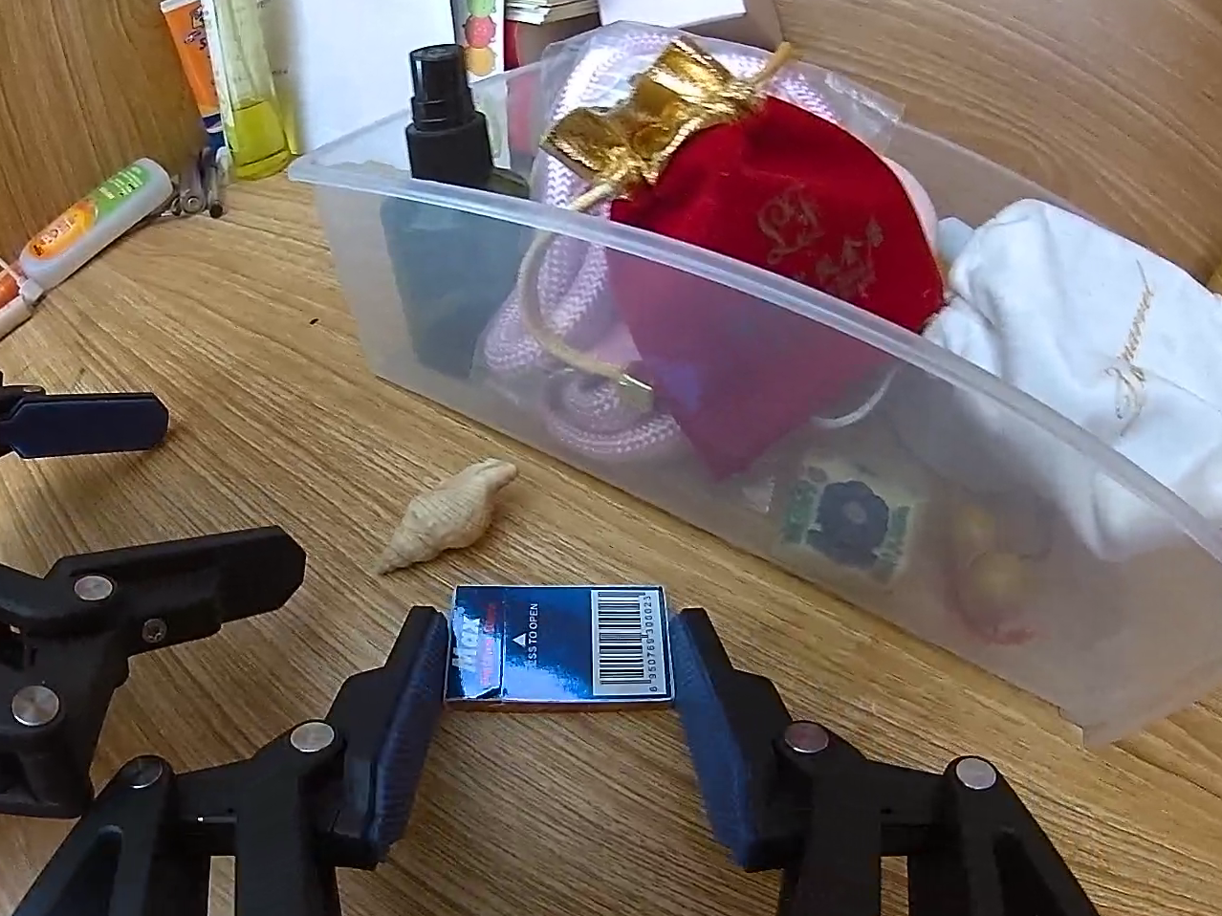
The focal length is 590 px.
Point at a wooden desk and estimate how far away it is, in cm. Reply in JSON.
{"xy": [612, 896], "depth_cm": 9.3}
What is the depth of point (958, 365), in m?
0.073
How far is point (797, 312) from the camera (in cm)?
8.2
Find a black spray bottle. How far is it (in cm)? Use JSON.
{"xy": [448, 130], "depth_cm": 12.6}
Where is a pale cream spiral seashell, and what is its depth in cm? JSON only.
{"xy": [454, 513], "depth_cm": 13.4}
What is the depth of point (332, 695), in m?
0.119
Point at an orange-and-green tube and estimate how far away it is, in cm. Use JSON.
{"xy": [94, 223], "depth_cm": 24.4}
